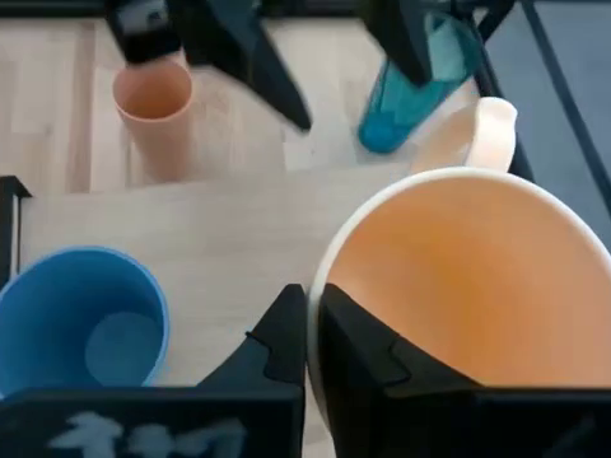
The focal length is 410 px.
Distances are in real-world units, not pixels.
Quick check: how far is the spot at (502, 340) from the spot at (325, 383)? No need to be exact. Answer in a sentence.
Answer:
Taking depth into account, the spot at (502, 340) and the spot at (325, 383) are 3 inches apart.
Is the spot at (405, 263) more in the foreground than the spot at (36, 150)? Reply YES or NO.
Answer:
YES
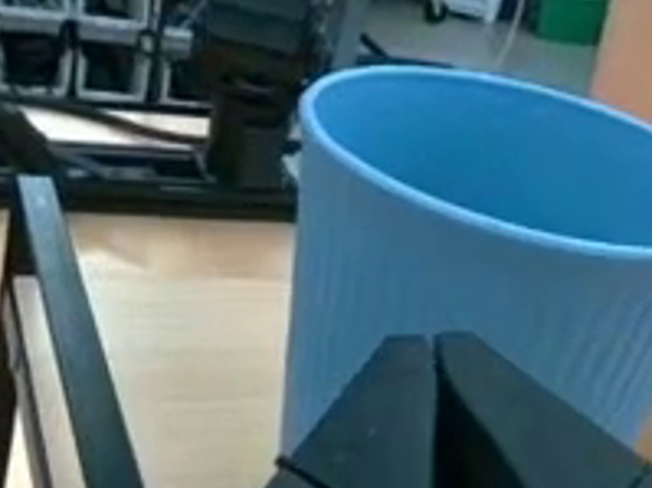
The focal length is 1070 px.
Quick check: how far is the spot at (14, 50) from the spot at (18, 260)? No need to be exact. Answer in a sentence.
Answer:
Taking depth into account, the spot at (14, 50) and the spot at (18, 260) are 82 inches apart.
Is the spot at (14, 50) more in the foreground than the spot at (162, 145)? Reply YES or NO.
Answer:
NO
